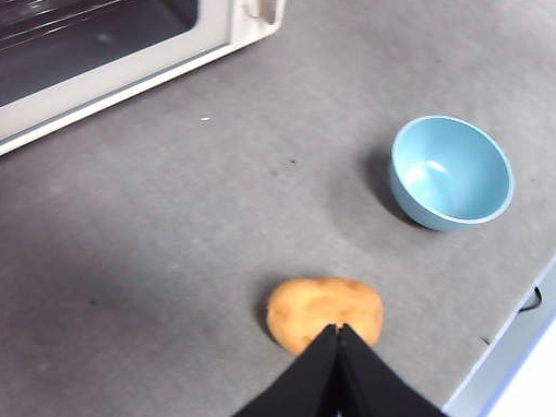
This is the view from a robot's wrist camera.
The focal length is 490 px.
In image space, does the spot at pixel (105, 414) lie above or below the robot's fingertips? The spot at pixel (105, 414) appears below the robot's fingertips in the image.
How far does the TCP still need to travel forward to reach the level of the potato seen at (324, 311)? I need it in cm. The potato seen at (324, 311) is 22.7 cm ahead.
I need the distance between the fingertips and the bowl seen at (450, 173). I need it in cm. Approximately 42.6 cm.
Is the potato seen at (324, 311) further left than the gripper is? Yes
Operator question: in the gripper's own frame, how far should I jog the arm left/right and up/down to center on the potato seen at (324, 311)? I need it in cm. You'd move 1.1 cm to the left and 11.0 cm down.
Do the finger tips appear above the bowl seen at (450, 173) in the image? No.
